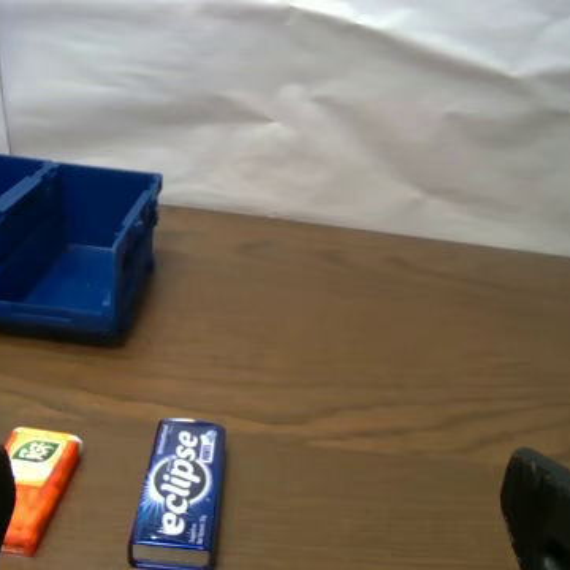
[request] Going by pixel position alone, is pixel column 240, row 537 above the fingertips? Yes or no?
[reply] no
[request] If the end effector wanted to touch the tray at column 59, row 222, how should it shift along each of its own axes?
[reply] 189mm to the left, 93mm down, 362mm forward
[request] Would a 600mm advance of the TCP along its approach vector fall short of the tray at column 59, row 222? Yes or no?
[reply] no
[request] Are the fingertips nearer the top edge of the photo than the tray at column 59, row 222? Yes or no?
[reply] no
